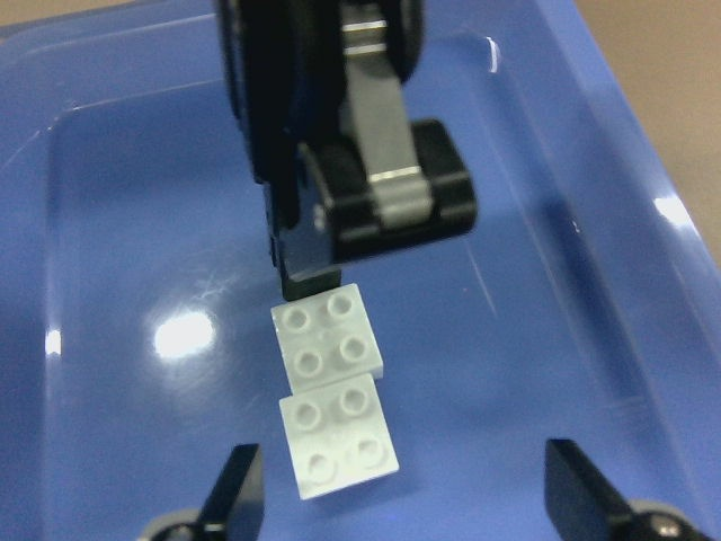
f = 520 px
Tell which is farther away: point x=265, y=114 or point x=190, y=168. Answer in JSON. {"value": "point x=190, y=168"}
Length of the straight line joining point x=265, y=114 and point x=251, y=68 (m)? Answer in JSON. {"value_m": 0.012}
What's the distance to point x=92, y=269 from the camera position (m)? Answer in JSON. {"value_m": 0.214}
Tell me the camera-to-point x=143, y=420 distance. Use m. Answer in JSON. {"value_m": 0.189}
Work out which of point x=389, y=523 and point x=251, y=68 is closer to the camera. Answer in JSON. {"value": "point x=251, y=68"}
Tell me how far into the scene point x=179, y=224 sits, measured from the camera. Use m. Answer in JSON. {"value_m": 0.221}
